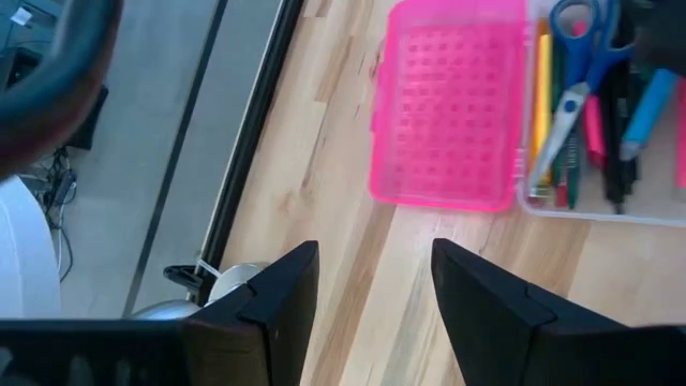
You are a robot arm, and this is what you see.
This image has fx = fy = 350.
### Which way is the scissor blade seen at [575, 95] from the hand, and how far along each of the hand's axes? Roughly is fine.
right: 0.18 m, up: 0.04 m and forward: 0.21 m

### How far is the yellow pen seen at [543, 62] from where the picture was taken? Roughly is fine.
approximately 0.31 m

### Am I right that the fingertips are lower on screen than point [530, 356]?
no

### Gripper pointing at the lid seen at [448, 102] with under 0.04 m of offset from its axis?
no

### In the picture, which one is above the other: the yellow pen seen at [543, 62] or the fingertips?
the yellow pen seen at [543, 62]

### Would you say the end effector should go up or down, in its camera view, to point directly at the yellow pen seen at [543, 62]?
up

